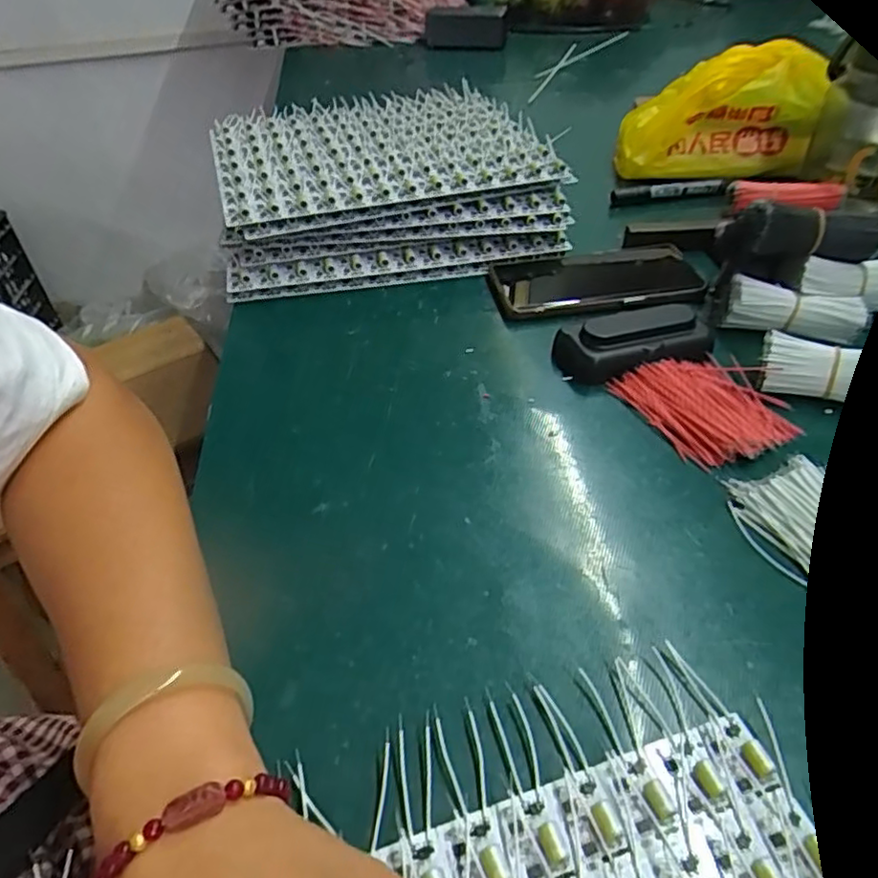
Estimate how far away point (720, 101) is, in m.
0.572
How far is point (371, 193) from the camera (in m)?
0.588
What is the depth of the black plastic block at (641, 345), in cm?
44.1
